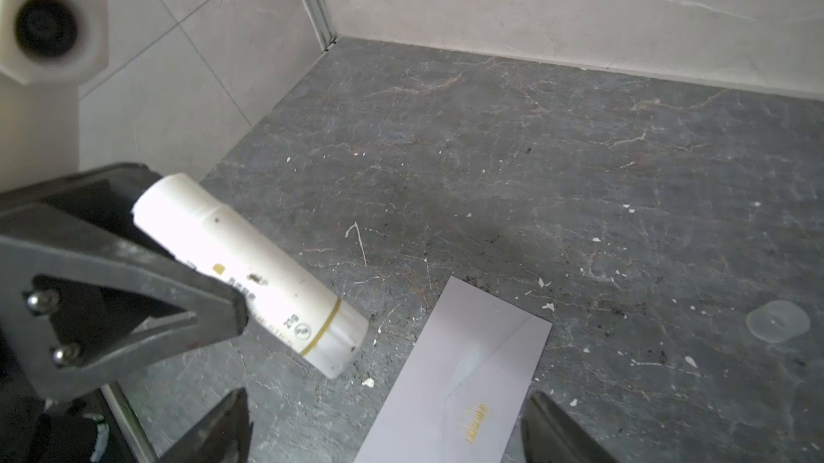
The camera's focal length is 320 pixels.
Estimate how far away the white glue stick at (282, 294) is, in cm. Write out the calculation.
Actual size ~ 9.1 cm
Opposite edges: (148, 189), (357, 354)
Size in pixels = sqrt((357 - 148)**2 + (354 - 189)**2) = 266 px
Distance = focal length * actual size / size in pixels = 320 * 9.1 / 266 = 10.9 cm
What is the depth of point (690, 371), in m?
0.269
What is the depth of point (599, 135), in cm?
41.3
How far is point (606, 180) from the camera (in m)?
0.378
